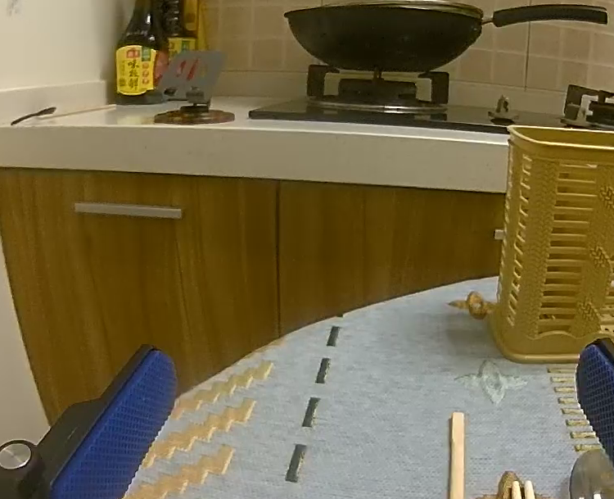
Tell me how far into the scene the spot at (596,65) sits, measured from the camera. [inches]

36in.

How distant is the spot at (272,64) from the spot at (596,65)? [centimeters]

72cm.

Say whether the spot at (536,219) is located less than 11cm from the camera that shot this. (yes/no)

No.

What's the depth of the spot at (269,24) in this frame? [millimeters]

1007mm.

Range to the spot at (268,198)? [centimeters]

52cm.

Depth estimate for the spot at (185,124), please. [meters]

0.51m.

